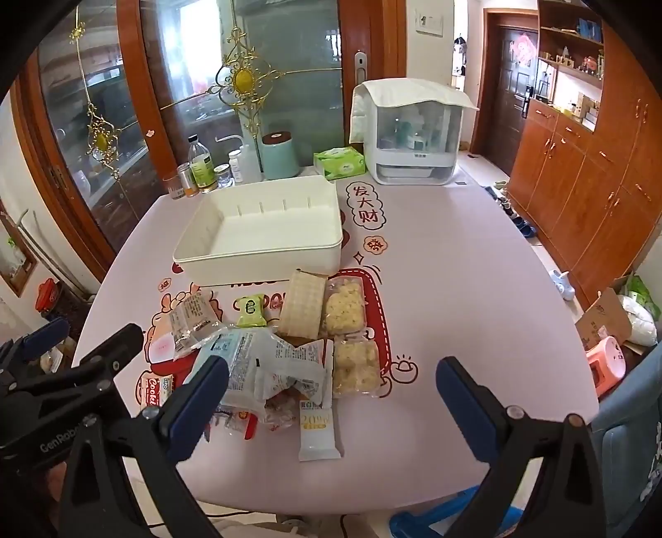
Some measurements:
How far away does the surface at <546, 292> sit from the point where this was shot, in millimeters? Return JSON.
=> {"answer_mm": 404}
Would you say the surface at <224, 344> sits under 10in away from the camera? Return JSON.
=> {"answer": false}
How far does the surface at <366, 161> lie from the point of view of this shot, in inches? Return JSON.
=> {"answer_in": 27}
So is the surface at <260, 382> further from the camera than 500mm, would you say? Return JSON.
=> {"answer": false}
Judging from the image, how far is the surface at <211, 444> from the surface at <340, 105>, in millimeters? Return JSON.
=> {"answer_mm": 896}
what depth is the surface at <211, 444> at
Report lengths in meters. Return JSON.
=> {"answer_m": 0.28}
